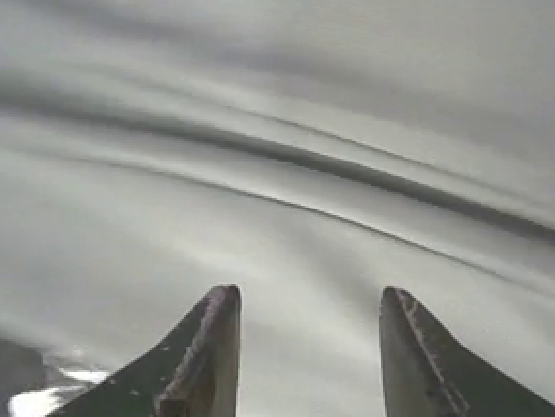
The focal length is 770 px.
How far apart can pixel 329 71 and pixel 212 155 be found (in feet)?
0.162

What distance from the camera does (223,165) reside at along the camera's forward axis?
0.258 metres

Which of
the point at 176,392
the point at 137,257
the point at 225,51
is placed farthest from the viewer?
the point at 137,257

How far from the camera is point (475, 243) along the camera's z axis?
0.241m

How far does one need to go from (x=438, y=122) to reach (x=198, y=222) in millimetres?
89

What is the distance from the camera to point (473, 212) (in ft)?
0.783

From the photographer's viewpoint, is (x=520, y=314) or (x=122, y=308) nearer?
(x=520, y=314)

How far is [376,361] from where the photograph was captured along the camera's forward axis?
0.263 m

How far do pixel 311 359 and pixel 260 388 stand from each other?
0.024m

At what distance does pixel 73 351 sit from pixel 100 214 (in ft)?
0.193

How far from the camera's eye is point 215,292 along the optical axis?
14.5 cm

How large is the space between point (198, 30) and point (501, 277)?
0.125 metres

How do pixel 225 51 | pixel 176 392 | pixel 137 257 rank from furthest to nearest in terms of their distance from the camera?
pixel 137 257, pixel 225 51, pixel 176 392

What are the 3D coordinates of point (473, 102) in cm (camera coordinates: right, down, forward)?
(6.0, -3.2, 22.9)

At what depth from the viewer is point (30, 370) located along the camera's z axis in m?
0.307

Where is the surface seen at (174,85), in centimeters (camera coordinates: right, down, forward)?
(-3.4, -4.1, 25.4)

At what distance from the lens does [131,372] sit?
102mm

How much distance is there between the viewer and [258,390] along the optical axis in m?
0.279

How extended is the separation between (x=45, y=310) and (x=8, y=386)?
0.042 m

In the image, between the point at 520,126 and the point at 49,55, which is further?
the point at 49,55

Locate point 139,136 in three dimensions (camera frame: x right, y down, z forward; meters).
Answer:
(-0.047, -0.025, 0.264)

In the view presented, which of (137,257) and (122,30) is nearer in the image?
(122,30)

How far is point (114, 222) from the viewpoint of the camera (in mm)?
275
